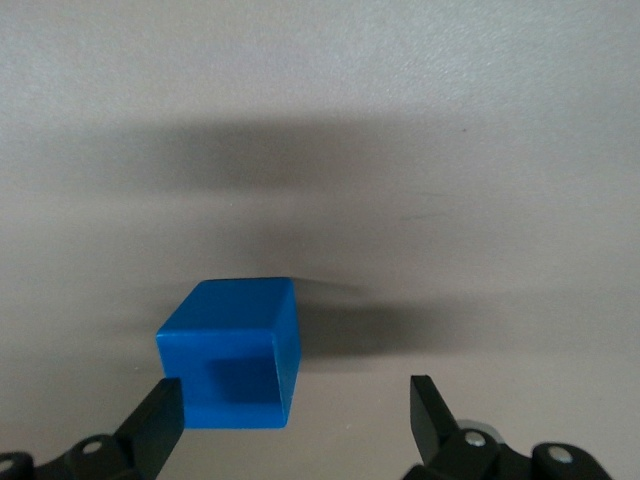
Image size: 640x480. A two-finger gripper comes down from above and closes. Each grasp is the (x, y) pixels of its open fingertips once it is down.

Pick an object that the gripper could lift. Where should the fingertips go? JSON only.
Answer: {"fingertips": [[158, 301], [311, 391]]}

